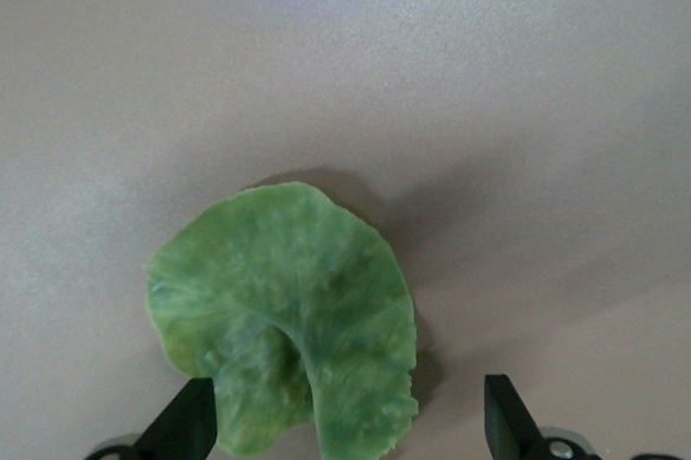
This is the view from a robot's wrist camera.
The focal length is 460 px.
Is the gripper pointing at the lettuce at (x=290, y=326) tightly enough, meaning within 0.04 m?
Yes

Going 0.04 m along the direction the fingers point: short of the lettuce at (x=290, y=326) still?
No

